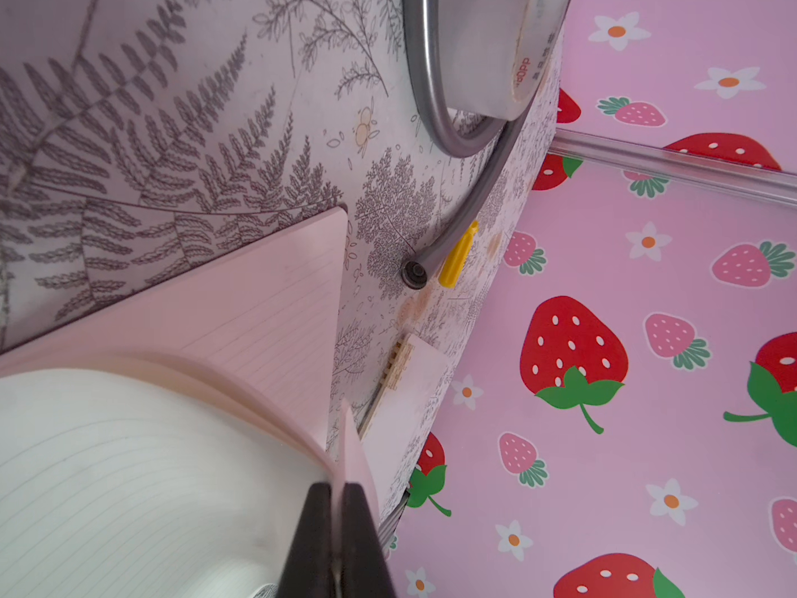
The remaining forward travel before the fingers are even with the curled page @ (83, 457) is 1.6 centimeters.
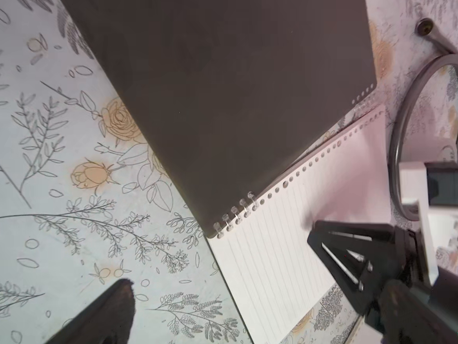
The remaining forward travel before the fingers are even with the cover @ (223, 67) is 14.6 centimeters.
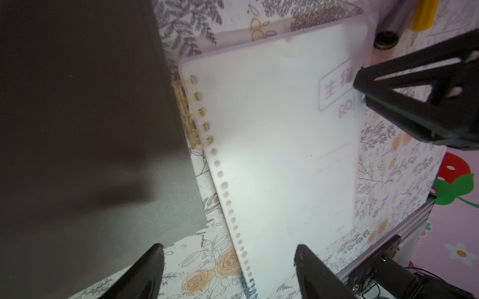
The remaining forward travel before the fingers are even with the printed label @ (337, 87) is 12.2 centimeters.
